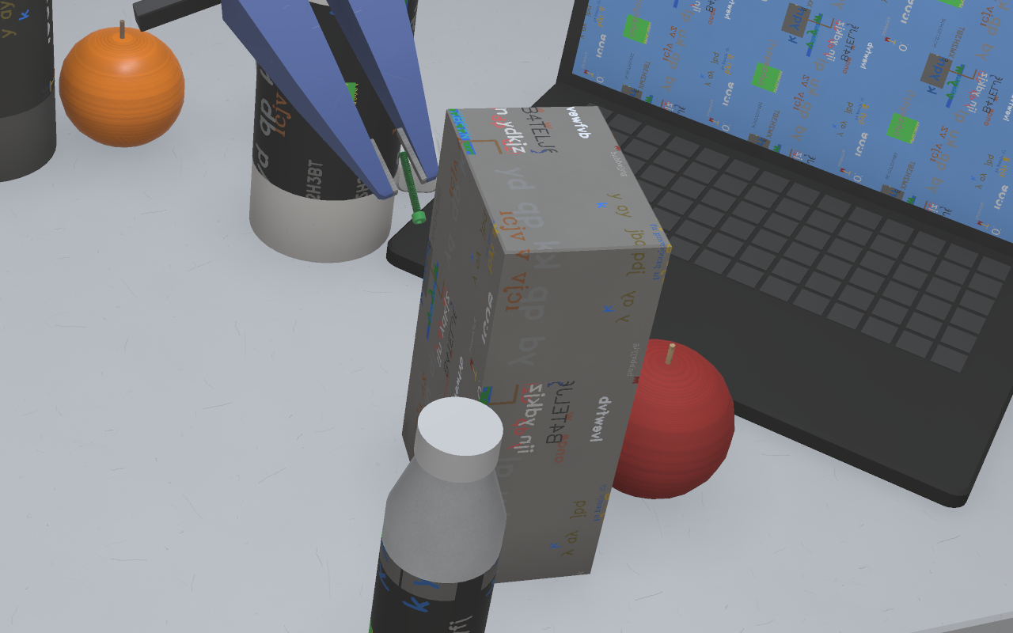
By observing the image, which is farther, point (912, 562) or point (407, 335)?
point (407, 335)

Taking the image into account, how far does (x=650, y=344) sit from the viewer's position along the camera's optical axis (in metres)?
0.755

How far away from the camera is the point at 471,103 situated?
40.03 inches

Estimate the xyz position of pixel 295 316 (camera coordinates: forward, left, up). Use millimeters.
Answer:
(839, 105, 0)

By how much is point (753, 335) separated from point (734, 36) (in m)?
0.200

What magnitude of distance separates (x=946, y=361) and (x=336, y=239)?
31.9cm

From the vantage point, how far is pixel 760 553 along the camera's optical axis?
2.478ft

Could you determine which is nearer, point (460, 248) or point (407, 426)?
point (460, 248)

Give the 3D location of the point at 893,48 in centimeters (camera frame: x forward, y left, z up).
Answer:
(92.7, -21.3, 14.8)

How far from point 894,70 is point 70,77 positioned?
0.448 metres

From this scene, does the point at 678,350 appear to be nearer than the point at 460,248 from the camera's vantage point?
No

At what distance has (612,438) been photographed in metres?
0.678

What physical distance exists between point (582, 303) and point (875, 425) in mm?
250

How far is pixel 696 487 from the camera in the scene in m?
0.757

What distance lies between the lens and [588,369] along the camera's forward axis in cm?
64.9

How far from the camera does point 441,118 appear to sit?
99.9 centimetres

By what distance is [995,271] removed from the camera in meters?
0.932
